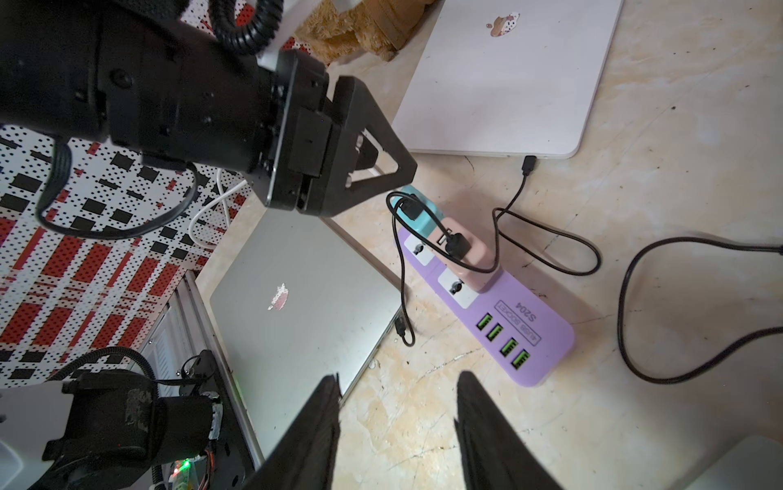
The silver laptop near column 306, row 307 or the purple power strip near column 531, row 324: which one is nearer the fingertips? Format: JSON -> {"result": "purple power strip"}
